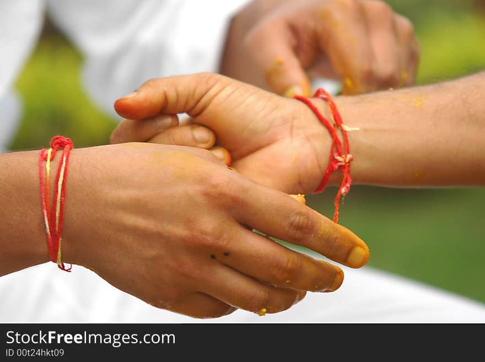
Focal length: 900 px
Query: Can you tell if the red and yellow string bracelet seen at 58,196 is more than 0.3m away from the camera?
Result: Yes
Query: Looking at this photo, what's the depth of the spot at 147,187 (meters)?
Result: 0.473m
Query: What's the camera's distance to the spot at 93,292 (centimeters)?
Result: 60.8cm
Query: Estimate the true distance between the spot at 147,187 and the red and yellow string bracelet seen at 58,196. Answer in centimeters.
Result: 4.6cm
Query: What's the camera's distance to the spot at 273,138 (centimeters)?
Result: 56.5cm
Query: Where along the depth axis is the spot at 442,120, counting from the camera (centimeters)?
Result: 57.0cm
